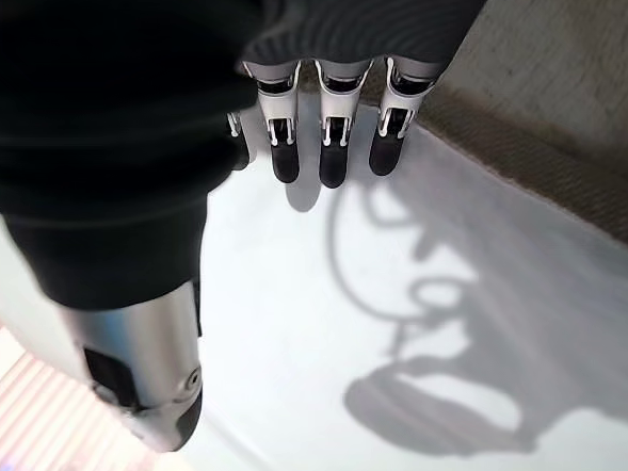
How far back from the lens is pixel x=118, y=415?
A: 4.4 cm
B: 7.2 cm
B
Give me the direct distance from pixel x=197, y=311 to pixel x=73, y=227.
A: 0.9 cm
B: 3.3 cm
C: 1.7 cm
B
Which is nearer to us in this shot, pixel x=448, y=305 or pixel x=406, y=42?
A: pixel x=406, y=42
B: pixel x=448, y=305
A
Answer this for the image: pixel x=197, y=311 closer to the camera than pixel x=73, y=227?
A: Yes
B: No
B
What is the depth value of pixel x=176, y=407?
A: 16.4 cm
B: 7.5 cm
B
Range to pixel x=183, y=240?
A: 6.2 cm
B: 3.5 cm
A
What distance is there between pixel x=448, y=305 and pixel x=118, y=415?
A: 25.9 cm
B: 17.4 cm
B
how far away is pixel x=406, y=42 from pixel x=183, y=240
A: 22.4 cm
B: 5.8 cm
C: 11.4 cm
B
